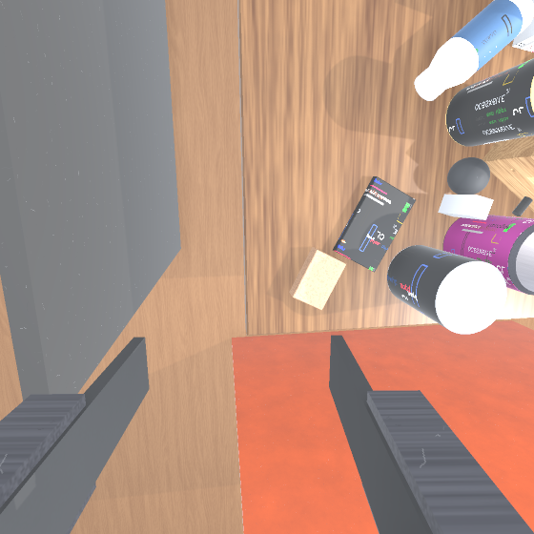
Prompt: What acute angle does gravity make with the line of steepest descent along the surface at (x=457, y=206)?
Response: 0°

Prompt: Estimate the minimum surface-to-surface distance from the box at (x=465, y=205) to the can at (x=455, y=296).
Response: 4 centimetres

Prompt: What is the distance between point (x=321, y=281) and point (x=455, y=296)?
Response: 14 centimetres

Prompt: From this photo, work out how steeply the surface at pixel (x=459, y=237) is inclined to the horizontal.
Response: 90°

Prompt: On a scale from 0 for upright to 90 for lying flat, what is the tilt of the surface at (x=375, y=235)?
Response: 90°

